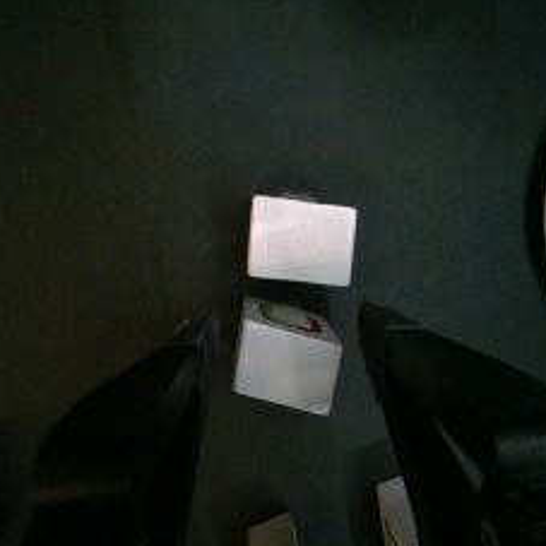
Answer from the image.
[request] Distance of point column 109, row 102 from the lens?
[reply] Maybe 162 mm.
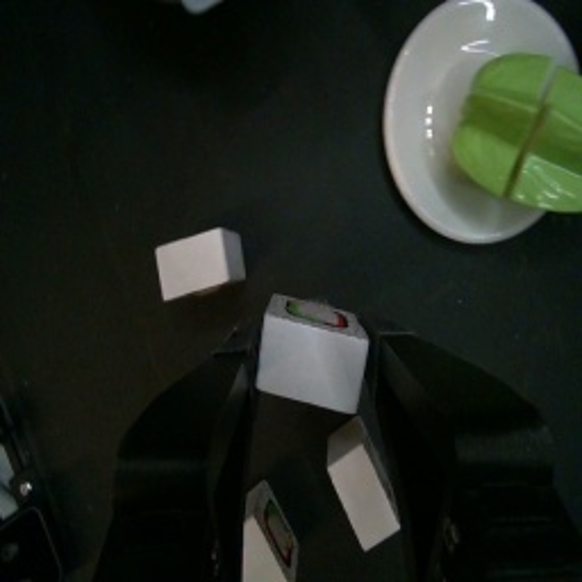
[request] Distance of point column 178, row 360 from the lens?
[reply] Maybe 232 mm.
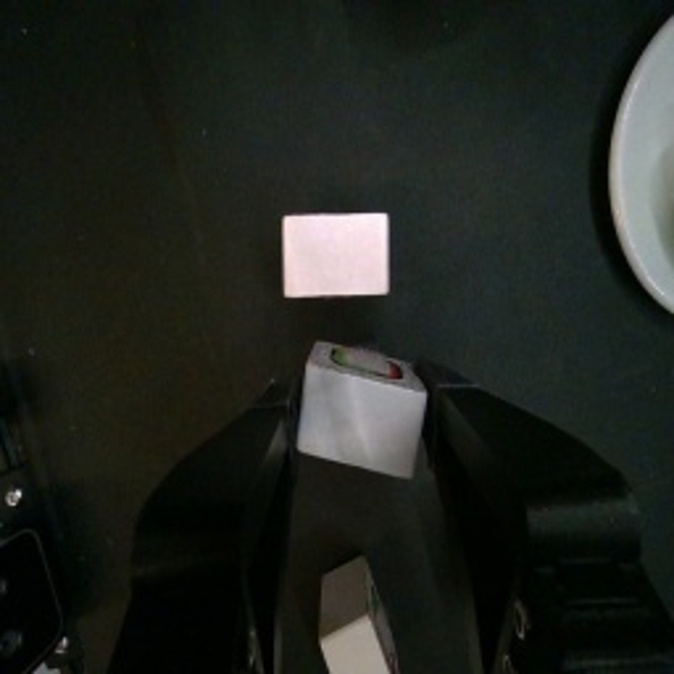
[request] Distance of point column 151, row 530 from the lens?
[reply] Maybe 71 mm.
